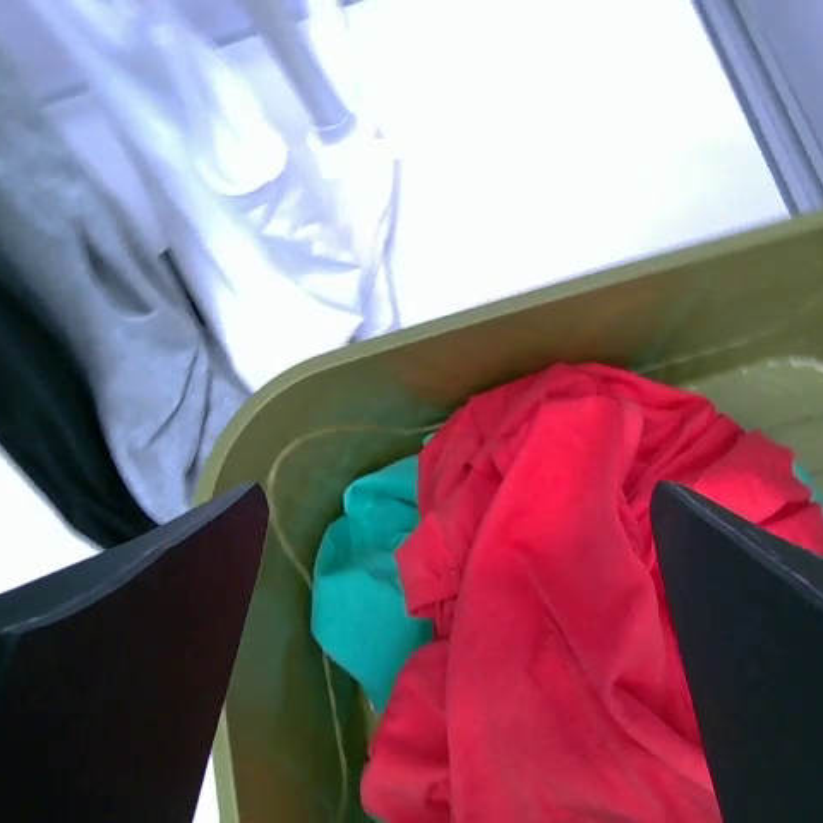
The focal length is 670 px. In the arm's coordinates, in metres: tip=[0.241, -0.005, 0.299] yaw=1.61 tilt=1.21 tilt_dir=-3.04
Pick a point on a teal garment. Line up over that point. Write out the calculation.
Teal garment: pixel (366, 583)
Spot straight below the gripper: (512, 565)
Offset right in the image ≈ -0.079 m
Offset up in the image ≈ -0.002 m
Image right, in the arm's axes = (cos(yaw), sin(yaw)) = (cos(1.61), sin(1.61)) = (-0.039, 0.999)
Image up, in the arm's axes = (-sin(yaw), cos(yaw)) = (-0.999, -0.039)
Move = offset right · image right + offset up · image up = -0.079 · (-0.039, 0.999) + (-0.002) · (-0.999, -0.039) = (0.005, -0.079) m
Target = tip + move = (0.241, -0.005) + (0.005, -0.079) = (0.246, -0.084) m
Length of the move = √(0.005² + (-0.079)²) = 0.079 m
Lined up before moving (within 0.02 m)? 0.079 ≥ 0.02, so no
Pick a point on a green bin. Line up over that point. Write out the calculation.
Green bin: pixel (597, 292)
Spot straight below the gripper: (512, 565)
Offset right in the image ≈ 0.042 m
Offset up in the image ≈ 0.116 m
Image right, in the arm's axes = (cos(yaw), sin(yaw)) = (cos(1.61), sin(1.61)) = (-0.039, 0.999)
Image up, in the arm's axes = (-sin(yaw), cos(yaw)) = (-0.999, -0.039)
Move = offset right · image right + offset up · image up = 0.042 · (-0.039, 0.999) + 0.116 · (-0.999, -0.039) = (-0.118, 0.037) m
Target = tip + move = (0.241, -0.005) + (-0.118, 0.037) = (0.123, 0.032) m
Length of the move = √((-0.118)² + 0.037²) = 0.124 m
Lined up before moving (within 0.02 m)? 0.124 ≥ 0.02, so no
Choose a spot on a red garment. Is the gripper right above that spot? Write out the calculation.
Red garment: pixel (580, 566)
Spot straight below the gripper: (512, 565)
Offset right in the image ≈ 0.028 m
Offset up in the image ≈ -0.002 m
Image right, in the arm's axes = (cos(yaw), sin(yaw)) = (cos(1.61), sin(1.61)) = (-0.039, 0.999)
Image up, in the arm's axes = (-sin(yaw), cos(yaw)) = (-0.999, -0.039)
Move = offset right · image right + offset up · image up = 0.028 · (-0.039, 0.999) + (-0.002) · (-0.999, -0.039) = (0.001, 0.028) m
Target = tip + move = (0.241, -0.005) + (0.001, 0.028) = (0.242, 0.023) m
Length of the move = √(0.001² + 0.028²) = 0.028 m
Lined up (within 0.02 m)? 0.028 ≥ 0.02, so no
